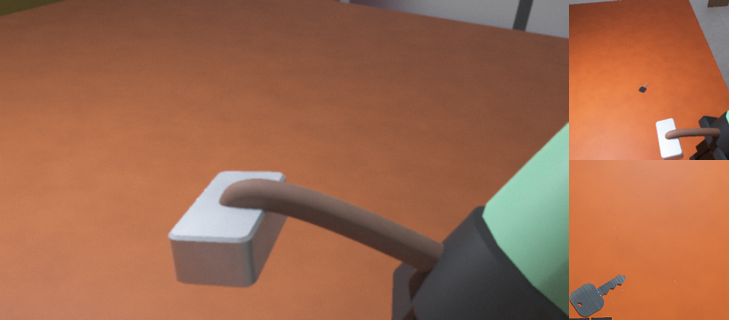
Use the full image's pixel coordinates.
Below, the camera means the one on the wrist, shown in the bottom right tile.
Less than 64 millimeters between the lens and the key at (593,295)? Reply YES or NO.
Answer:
NO
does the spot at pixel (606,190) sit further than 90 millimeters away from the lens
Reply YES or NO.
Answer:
YES
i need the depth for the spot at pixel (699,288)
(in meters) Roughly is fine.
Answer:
~0.17 meters
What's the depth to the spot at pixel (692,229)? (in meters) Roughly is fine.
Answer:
~0.17 meters
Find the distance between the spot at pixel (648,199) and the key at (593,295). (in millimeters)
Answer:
~86 millimeters
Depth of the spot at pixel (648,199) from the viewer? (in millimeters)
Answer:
~161 millimeters
